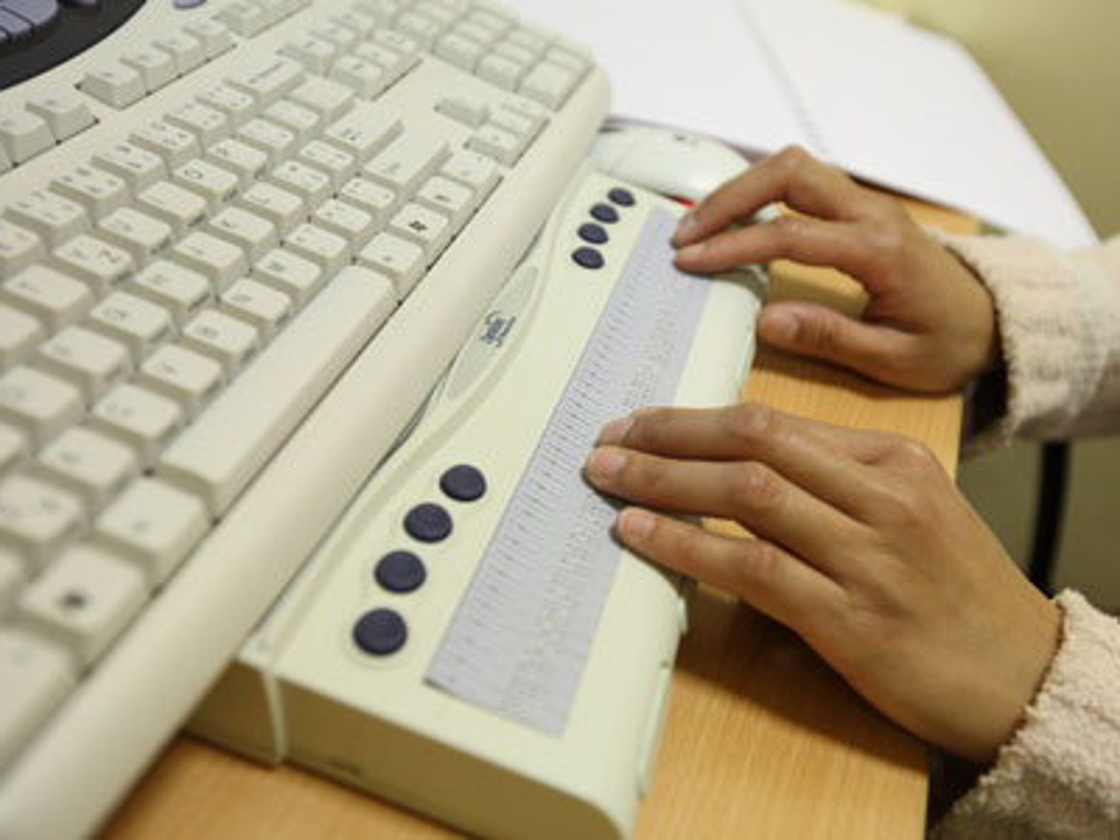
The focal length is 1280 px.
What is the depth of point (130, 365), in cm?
38.2
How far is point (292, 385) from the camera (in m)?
0.401
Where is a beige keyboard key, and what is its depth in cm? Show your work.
Position in the image: (278, 390)
Edge pixels: (189, 485), (382, 278)
Span in pixels = sqrt((382 - 189)^2 + (485 - 278)^2) = 283 px
Actual span: about 8.8 cm
Distance = focal length * actual span / span in pixels = 1280 * 8.8 / 283 = 39.8 cm
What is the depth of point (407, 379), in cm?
44.0
